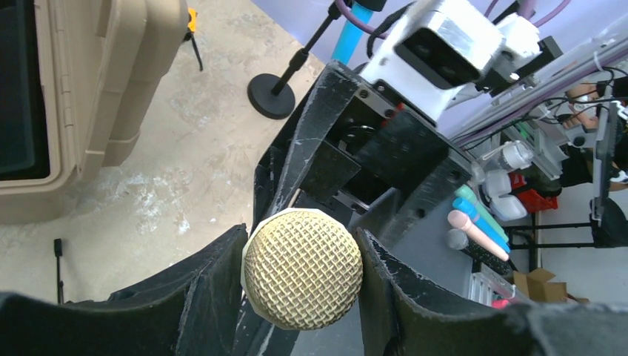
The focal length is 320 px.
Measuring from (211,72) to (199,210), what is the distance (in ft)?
0.963

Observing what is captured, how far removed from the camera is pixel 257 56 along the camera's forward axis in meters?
0.726

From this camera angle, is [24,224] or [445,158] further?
[24,224]

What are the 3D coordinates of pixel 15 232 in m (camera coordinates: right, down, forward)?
(-0.383, 0.065, 0.397)

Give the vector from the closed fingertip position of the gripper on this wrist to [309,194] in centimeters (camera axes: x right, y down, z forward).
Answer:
(0.1, -1.4, 9.3)

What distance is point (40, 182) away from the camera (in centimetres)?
28.6

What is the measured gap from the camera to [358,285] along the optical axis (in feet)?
0.374

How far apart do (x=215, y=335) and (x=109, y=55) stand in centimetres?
15.9

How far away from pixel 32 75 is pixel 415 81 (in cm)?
42.4

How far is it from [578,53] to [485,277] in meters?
0.572

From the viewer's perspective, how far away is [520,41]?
0.396 metres

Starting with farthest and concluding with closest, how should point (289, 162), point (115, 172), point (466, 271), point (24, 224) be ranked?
point (466, 271) → point (115, 172) → point (24, 224) → point (289, 162)

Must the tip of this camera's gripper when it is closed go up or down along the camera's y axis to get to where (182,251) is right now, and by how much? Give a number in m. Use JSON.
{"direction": "down", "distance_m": 0.085}

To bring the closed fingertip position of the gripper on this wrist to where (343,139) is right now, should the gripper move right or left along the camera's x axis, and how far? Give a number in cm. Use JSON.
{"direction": "right", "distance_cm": 2.5}

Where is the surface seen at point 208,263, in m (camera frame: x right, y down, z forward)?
(-0.033, 0.025, 0.094)

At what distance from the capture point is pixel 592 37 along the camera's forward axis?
61.9cm

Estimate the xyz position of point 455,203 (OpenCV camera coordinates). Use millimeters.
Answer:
(378, 63, 880)

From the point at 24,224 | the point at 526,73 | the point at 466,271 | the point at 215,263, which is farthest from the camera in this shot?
the point at 466,271

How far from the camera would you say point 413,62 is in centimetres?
18.9

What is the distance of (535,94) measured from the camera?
69.4 centimetres

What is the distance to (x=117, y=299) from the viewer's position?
6.9 centimetres

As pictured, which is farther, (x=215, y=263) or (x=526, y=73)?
(x=526, y=73)

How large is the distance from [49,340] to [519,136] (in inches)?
38.66

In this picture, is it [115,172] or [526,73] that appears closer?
[526,73]

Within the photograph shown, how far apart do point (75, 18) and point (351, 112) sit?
0.341m

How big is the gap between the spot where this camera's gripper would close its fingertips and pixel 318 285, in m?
0.044

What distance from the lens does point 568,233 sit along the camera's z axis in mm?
2210
